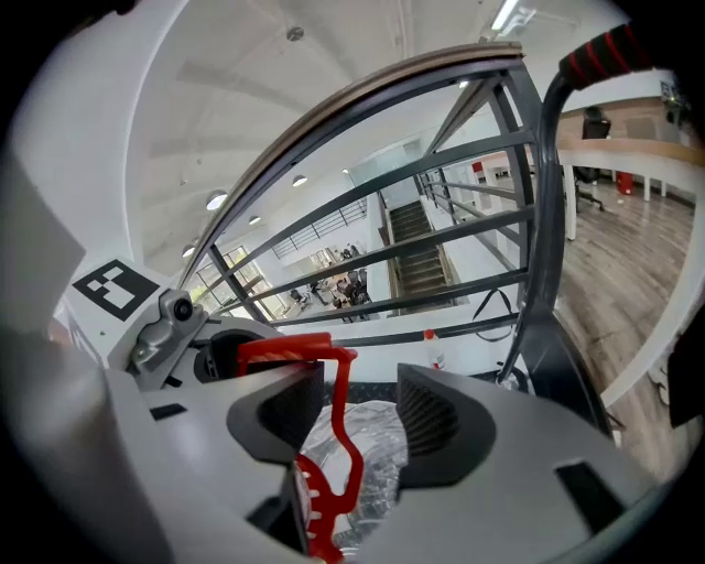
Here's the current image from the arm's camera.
* **the point at (484, 355) z distance from camera:** 51.9 centimetres
* **camera-to-point at (364, 327) distance:** 103.0 centimetres
* **the point at (378, 379) to the point at (484, 355) dist:** 42.5 centimetres
* **depth reading for the point at (488, 169):** 74.5 centimetres
* **estimated depth of the point at (378, 379):** 59.6 centimetres
